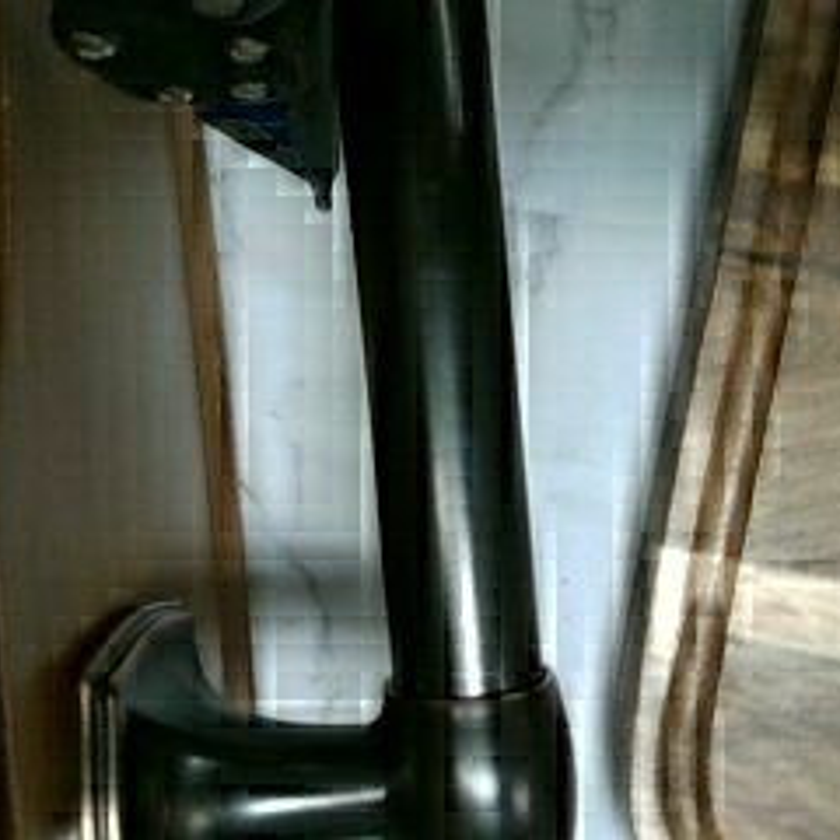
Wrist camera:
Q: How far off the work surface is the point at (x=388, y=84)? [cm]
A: 8.2cm
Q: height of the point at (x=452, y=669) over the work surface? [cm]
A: 8.2cm
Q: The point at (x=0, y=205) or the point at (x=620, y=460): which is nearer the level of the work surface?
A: The point at (x=620, y=460)
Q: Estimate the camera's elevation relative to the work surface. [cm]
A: 22.8cm
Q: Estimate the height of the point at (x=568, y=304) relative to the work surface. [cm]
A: 0.0cm
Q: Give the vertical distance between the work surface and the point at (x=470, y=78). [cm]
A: 7.9cm
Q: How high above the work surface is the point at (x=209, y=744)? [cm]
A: 8.3cm
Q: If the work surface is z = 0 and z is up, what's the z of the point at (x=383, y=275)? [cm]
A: 8.0cm
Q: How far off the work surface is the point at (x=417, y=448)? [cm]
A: 8.1cm
